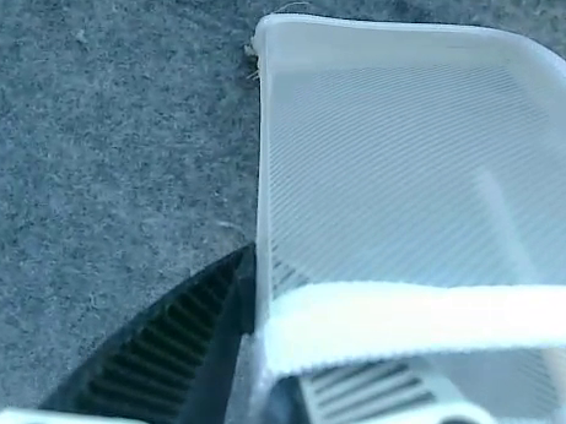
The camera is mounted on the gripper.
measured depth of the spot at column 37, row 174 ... 276 millimetres
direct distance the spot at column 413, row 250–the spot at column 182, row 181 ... 121 millimetres
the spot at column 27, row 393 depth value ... 283 millimetres
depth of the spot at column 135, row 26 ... 270 millimetres
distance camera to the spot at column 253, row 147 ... 272 millimetres
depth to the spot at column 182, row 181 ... 275 millimetres
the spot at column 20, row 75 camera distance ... 272 millimetres
